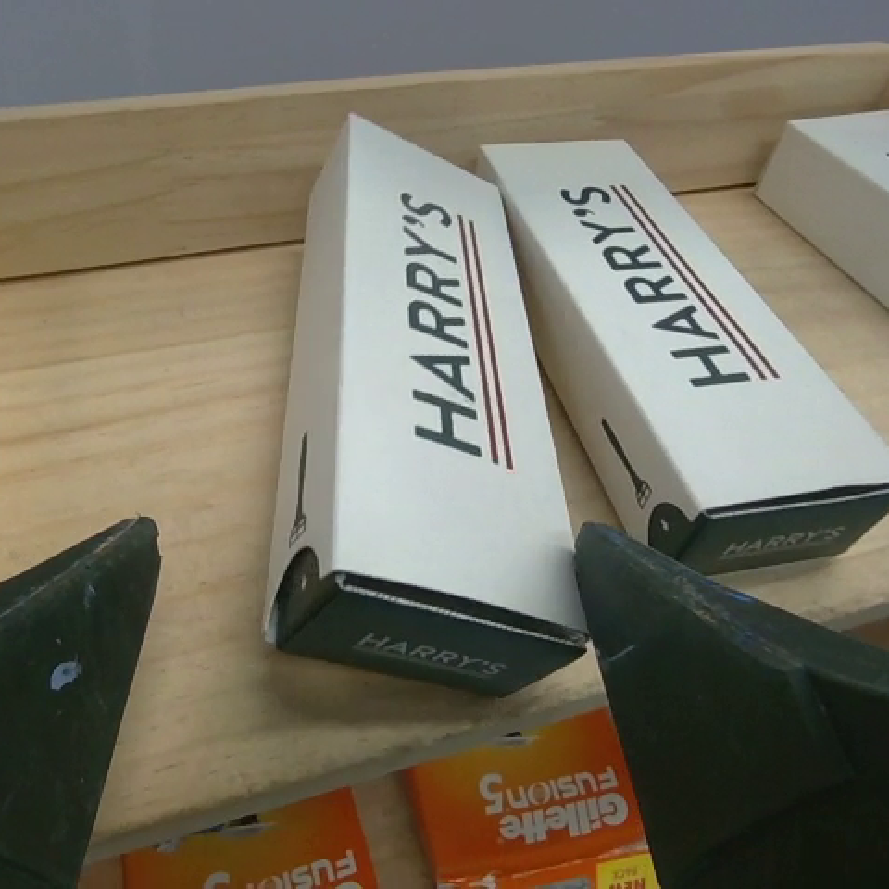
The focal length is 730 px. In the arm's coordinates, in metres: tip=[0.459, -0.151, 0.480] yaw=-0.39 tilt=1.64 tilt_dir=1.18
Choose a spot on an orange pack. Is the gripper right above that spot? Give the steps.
Orange pack: at (306, 843)
Where the gripper would land: (365, 539)
Error right in the image ≈ -0.009 m
Error up in the image ≈ 0.002 m
Image right, in the arm's axes = (cos(yaw), sin(yaw)) = (cos(-0.39), sin(-0.39)) = (0.925, -0.380)
Image up, in the arm's axes = (-sin(yaw), cos(yaw)) = (0.380, 0.925)
Move = error right · image right + error up · image up = -0.009 · (0.925, -0.380) + 0.002 · (0.380, 0.925) = (-0.008, 0.005) m
New position = tip + move = (0.459, -0.151) + (-0.008, 0.005) = (0.451, -0.146) m
Length of the move = √((-0.008)² + 0.005²) = 0.009 m
Lined up (within 0.02 m)? 0.009 < 0.02, so yes
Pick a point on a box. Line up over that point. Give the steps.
Box: at (734, 462)
Where the gripper would land: (365, 539)
Error right in the image ≈ 0.084 m
Error up in the image ≈ 0.023 m
Image right, in the arm's axes = (cos(yaw), sin(yaw)) = (cos(-0.39), sin(-0.39)) = (0.925, -0.380)
Image up, in the arm's axes = (-sin(yaw), cos(yaw)) = (0.380, 0.925)
Move = error right · image right + error up · image up = 0.084 · (0.925, -0.380) + 0.023 · (0.380, 0.925) = (0.086, -0.011) m
New position = tip + move = (0.459, -0.151) + (0.086, -0.011) = (0.545, -0.162) m
Length of the move = √(0.086² + (-0.011)²) = 0.087 m
Lined up before the move (within 0.02 m)? 0.087 ≥ 0.02, so no
